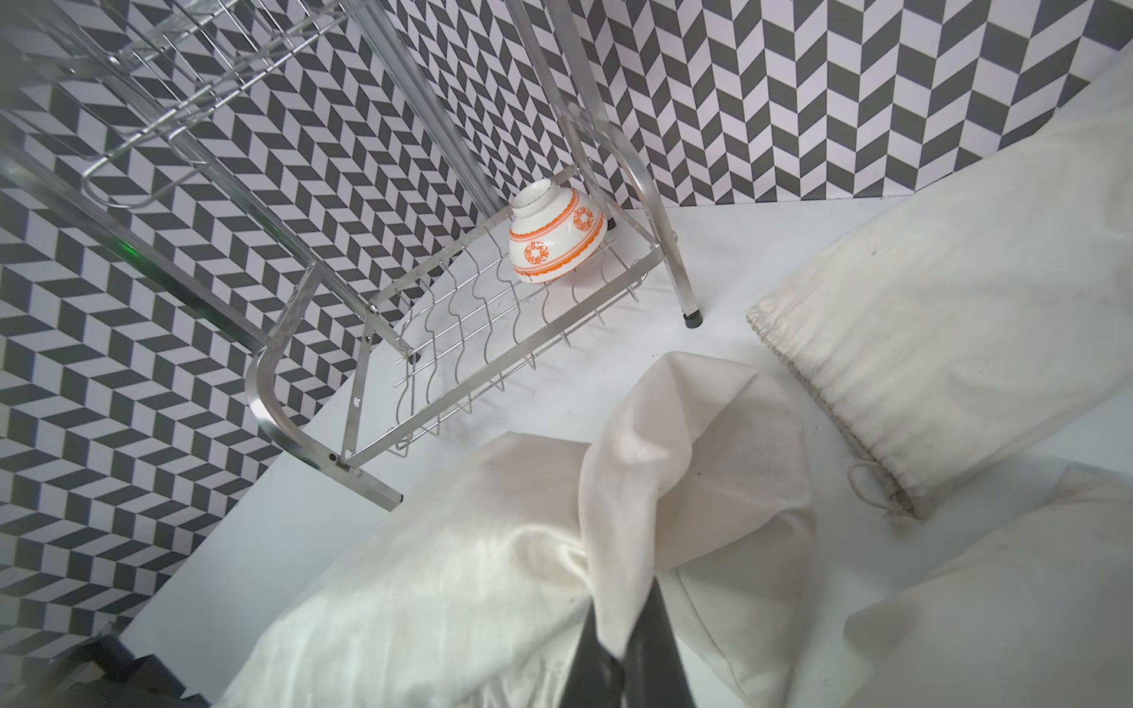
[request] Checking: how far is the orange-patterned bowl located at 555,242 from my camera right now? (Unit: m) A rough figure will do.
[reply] The picture puts the orange-patterned bowl located at 555,242 at a depth of 0.41 m.
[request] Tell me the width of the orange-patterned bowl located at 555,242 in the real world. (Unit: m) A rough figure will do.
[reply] To grasp the orange-patterned bowl located at 555,242, the gripper must open about 0.11 m.
